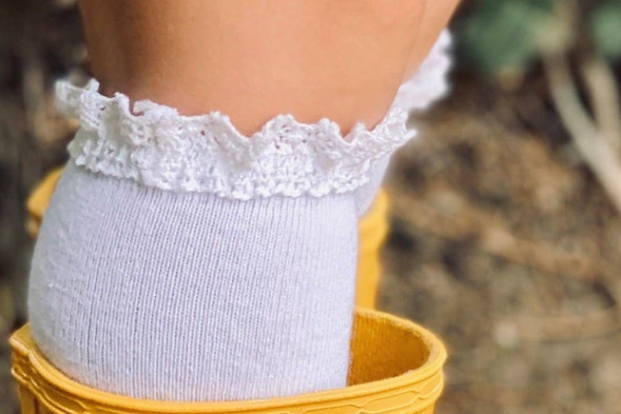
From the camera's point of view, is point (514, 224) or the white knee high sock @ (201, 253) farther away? point (514, 224)
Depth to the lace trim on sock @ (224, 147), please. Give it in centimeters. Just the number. 63.6
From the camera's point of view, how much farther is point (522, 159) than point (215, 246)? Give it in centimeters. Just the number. 60.0
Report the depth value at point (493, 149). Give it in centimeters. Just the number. 123.1
